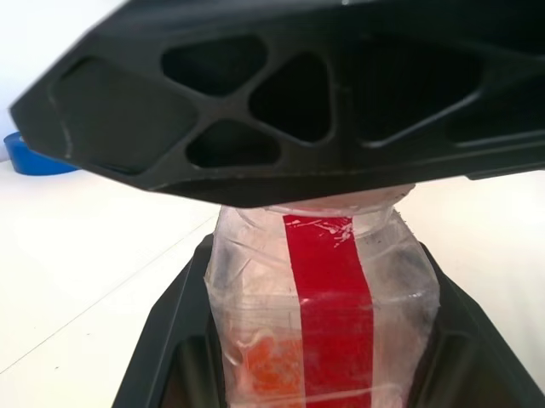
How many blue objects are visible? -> One
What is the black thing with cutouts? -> It is part of a gripper.
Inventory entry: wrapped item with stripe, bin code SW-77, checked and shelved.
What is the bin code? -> SW-77
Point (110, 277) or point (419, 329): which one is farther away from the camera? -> point (110, 277)
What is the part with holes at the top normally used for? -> Grasping and holding objects
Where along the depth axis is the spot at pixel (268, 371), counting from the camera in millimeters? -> 62
